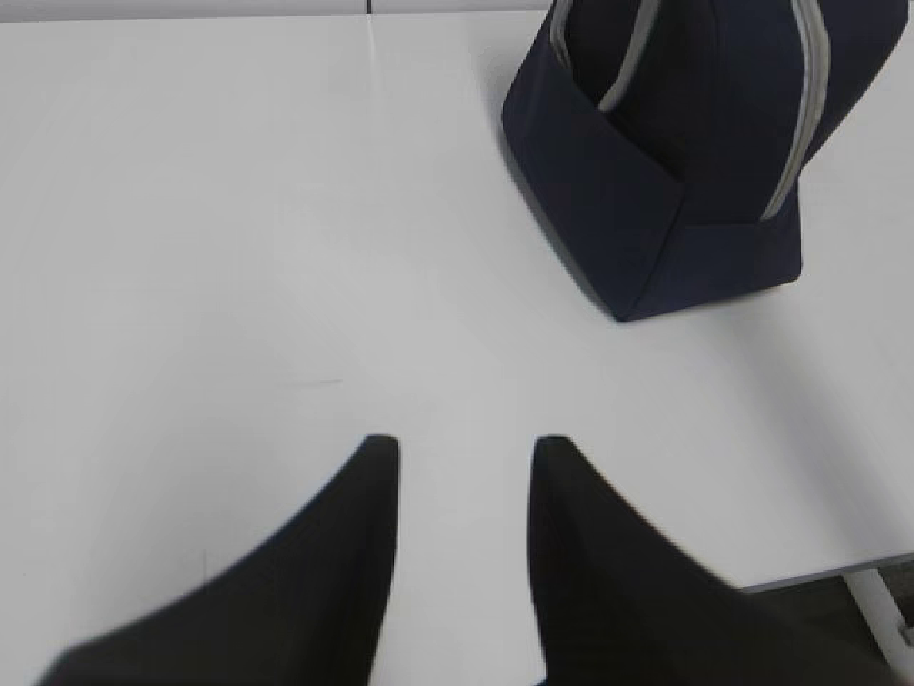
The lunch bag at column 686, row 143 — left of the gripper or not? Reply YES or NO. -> NO
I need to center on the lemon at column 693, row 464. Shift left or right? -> no lemon in this image
